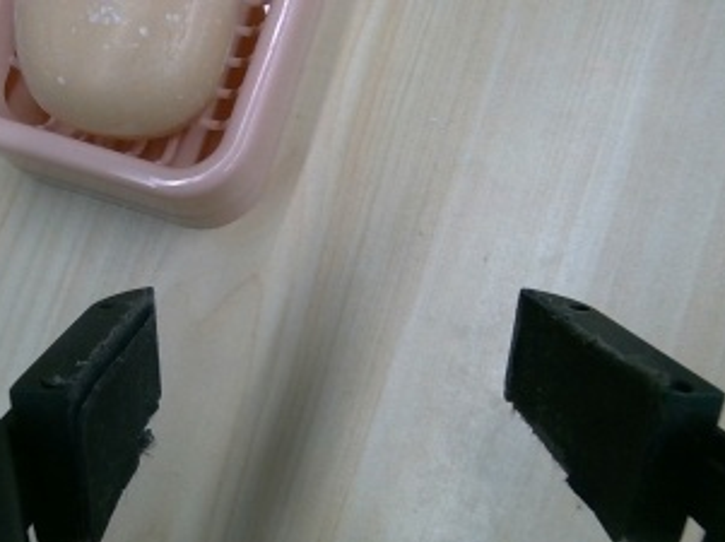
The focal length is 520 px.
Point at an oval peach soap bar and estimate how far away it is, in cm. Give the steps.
Position in the image: (121, 56)
Endpoints: (22, 68), (222, 68)
Size in the image = 222 − 22 = 200 px
Real size ≈ 5.0 cm
Distance from the camera = focal length × real size / size in the image = 520 × 5.0 / 200 = 13.0 cm
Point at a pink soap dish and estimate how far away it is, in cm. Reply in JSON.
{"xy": [189, 174], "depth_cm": 13.2}
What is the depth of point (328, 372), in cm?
16.0
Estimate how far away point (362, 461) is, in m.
0.158
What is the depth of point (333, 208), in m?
0.164
